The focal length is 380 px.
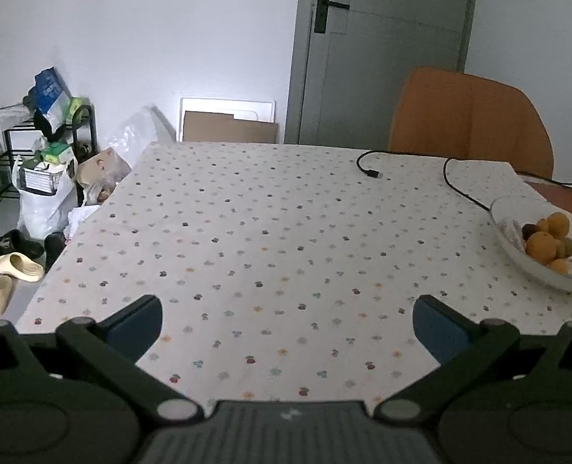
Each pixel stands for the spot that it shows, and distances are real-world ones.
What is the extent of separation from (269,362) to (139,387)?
21.0cm

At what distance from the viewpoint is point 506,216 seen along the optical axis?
444 mm

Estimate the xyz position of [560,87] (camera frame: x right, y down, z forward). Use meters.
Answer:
(0.971, -0.493, 1.013)

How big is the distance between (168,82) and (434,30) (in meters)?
1.328

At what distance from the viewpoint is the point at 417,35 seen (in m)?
1.594

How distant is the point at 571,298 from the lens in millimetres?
343

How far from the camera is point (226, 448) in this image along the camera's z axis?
5.2 cm

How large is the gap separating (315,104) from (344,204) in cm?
140.2

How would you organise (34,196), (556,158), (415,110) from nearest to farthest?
(415,110)
(556,158)
(34,196)

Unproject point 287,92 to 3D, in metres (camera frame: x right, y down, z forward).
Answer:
(0.005, -0.664, 1.742)

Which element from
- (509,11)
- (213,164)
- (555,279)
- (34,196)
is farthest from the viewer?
(34,196)

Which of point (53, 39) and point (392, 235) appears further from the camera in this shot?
point (53, 39)

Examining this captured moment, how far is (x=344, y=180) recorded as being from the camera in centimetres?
54.7

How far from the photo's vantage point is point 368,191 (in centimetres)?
52.0

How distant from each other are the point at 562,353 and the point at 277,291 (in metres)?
0.278

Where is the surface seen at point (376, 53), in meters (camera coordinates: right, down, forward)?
(0.433, -0.844, 1.637)

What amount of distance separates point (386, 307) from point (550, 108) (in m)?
1.261

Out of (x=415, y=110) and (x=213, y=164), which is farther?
(x=415, y=110)

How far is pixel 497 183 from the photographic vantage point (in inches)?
23.95

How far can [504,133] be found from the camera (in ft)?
2.773

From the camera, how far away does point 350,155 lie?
2.102 feet

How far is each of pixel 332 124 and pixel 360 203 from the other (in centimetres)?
142.0

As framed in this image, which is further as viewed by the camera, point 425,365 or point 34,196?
point 34,196
